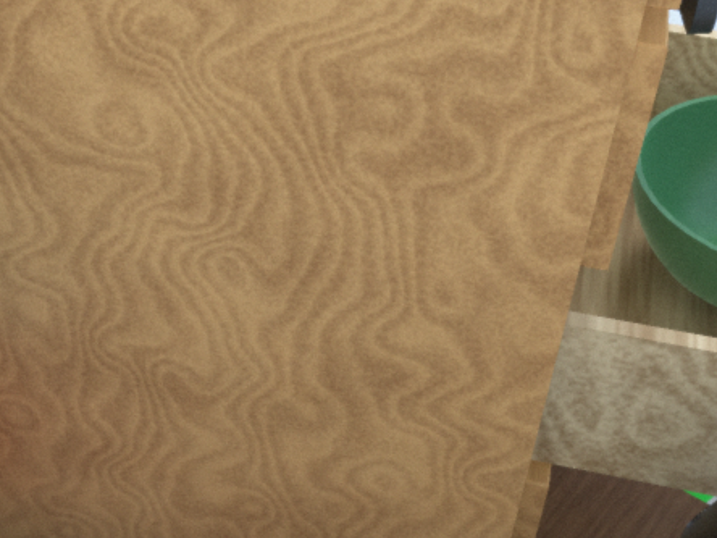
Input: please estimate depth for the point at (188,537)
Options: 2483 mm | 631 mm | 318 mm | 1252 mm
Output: 631 mm
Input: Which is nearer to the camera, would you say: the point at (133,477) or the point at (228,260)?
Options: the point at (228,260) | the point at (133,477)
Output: the point at (228,260)
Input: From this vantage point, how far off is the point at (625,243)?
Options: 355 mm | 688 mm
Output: 688 mm
